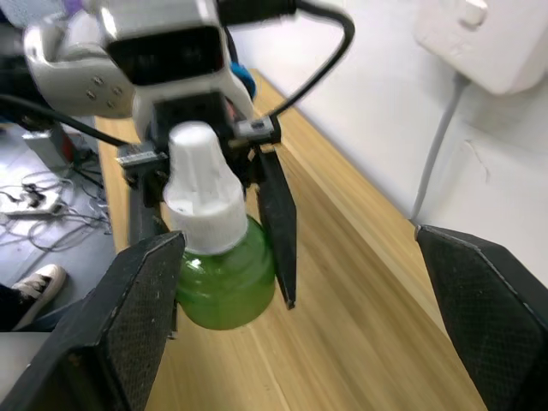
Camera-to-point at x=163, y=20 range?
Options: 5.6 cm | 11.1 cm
11.1 cm
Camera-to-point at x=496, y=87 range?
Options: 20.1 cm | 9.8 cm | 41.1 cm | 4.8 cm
20.1 cm
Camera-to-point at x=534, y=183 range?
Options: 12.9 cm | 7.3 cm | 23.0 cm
23.0 cm
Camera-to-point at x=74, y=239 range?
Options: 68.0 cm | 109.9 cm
109.9 cm
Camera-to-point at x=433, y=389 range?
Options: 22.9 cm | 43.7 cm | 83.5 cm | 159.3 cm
22.9 cm
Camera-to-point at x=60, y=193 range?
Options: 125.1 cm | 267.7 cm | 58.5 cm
125.1 cm
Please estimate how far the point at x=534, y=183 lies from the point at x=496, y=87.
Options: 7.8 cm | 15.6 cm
7.8 cm
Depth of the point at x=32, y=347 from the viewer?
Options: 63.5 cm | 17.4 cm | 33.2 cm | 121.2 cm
33.2 cm
